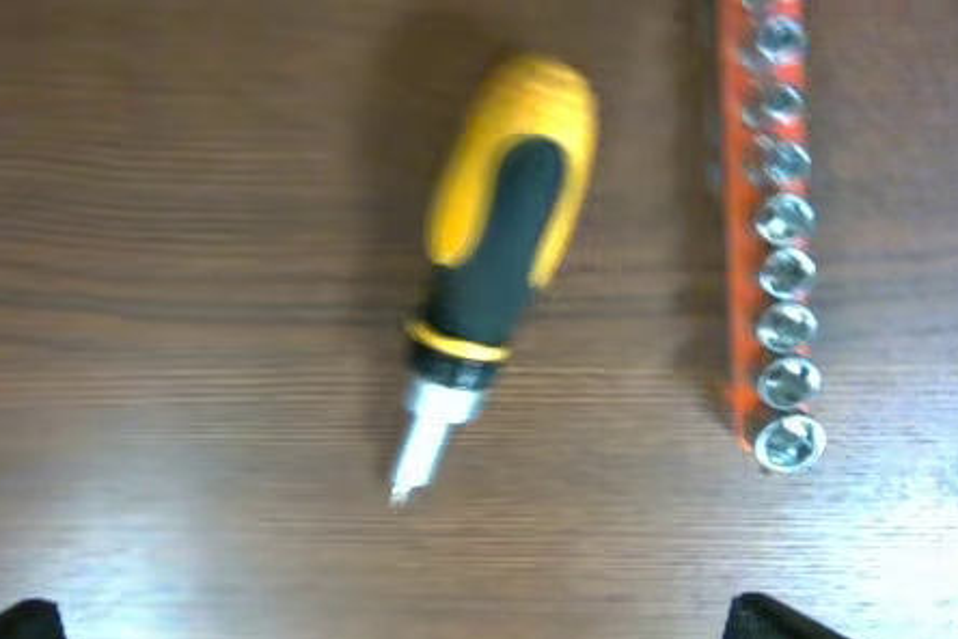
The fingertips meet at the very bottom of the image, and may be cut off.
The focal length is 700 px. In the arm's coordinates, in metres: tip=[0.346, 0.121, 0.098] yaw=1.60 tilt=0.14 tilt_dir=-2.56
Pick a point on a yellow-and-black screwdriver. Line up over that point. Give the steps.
Yellow-and-black screwdriver: at (497, 223)
Going straight down, the gripper lands at: (423, 406)
Offset right in the picture ≈ 0.015 m
Offset up in the picture ≈ 0.047 m
Picture right, in the arm's axes = (cos(yaw), sin(yaw)) = (cos(1.60), sin(1.60)) = (-0.029, 1.000)
Picture up, in the arm's axes = (-sin(yaw), cos(yaw)) = (-1.000, -0.029)
Move = offset right × picture right + offset up × picture up = 0.015 × (-0.029, 1.000) + 0.047 × (-1.000, -0.029) = (-0.047, 0.014) m
New position = tip + move = (0.346, 0.121) + (-0.047, 0.014) = (0.299, 0.135) m
Length of the move = √((-0.047)² + 0.014²) = 0.049 m
Lined up to begin with (within 0.02 m)? 0.049 ≥ 0.02, so no
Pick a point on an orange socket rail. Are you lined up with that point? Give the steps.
Orange socket rail: at (767, 214)
Going straight down, the gripper lands at: (423, 406)
Offset right in the picture ≈ 0.077 m
Offset up in the picture ≈ 0.049 m
Picture right, in the arm's axes = (cos(yaw), sin(yaw)) = (cos(1.60), sin(1.60)) = (-0.029, 1.000)
Picture up, in the arm's axes = (-sin(yaw), cos(yaw)) = (-1.000, -0.029)
Move = offset right × picture right + offset up × picture up = 0.077 × (-0.029, 1.000) + 0.049 × (-1.000, -0.029) = (-0.051, 0.076) m
New position = tip + move = (0.346, 0.121) + (-0.051, 0.076) = (0.295, 0.197) m
Length of the move = √((-0.051)² + 0.076²) = 0.092 m
Lined up (within 0.02 m)? 0.092 ≥ 0.02, so no
